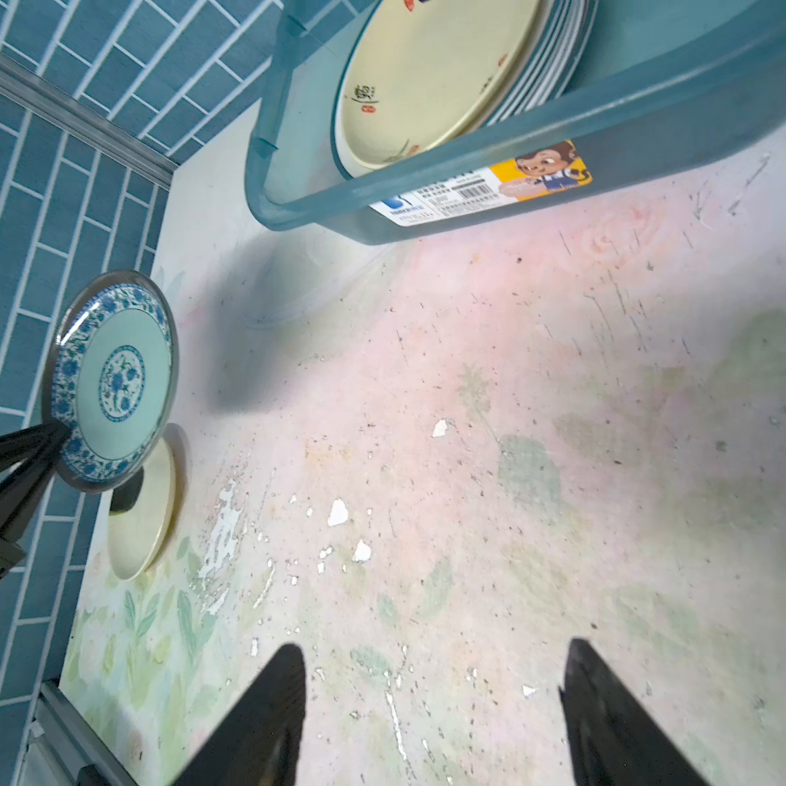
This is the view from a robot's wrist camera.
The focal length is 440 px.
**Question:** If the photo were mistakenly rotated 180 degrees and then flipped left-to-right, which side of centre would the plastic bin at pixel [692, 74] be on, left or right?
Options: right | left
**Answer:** right

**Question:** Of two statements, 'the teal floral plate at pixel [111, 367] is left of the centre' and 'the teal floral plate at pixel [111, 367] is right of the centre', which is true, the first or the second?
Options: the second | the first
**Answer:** the first

